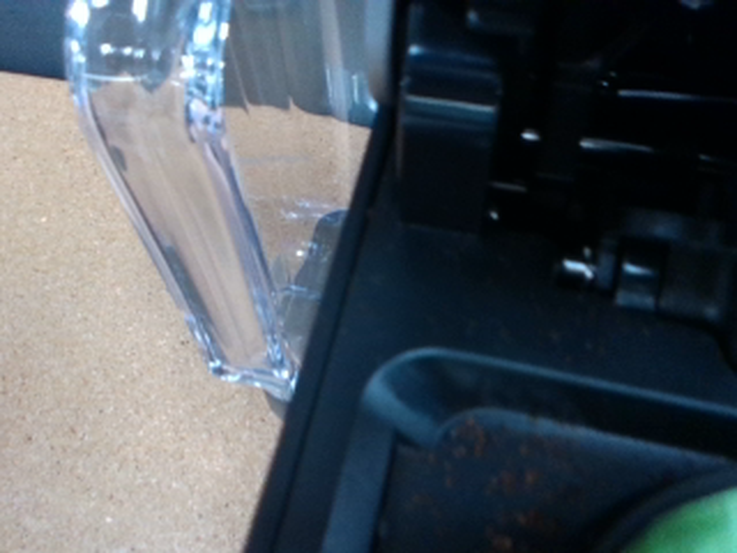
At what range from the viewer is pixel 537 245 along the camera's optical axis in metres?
0.092

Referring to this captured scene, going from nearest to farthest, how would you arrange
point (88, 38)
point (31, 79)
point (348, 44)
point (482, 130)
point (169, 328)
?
point (482, 130), point (88, 38), point (348, 44), point (169, 328), point (31, 79)

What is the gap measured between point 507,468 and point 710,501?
22mm

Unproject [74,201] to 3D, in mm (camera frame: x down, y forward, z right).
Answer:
(-46, 444, -191)

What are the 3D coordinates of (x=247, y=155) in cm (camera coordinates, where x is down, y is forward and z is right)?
(-2.4, 14.0, -2.6)

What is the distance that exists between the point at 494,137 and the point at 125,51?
0.073 metres

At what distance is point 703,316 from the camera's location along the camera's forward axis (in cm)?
8.5

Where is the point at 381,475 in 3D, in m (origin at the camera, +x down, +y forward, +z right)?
(0.023, 0.080, 0.000)

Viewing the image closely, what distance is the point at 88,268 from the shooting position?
417mm

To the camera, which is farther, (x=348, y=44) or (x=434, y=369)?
(x=348, y=44)

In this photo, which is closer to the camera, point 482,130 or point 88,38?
point 482,130

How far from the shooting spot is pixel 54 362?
0.384 metres

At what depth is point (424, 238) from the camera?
0.093m

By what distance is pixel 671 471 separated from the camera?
8.4cm

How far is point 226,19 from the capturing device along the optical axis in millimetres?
120

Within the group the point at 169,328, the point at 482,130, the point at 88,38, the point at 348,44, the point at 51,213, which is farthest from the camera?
the point at 51,213

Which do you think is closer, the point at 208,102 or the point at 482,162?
the point at 482,162

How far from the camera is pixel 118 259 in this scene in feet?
1.378

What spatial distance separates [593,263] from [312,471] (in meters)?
0.043

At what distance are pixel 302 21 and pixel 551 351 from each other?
95 millimetres

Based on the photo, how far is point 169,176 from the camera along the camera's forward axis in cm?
13.5

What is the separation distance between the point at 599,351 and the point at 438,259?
23 mm
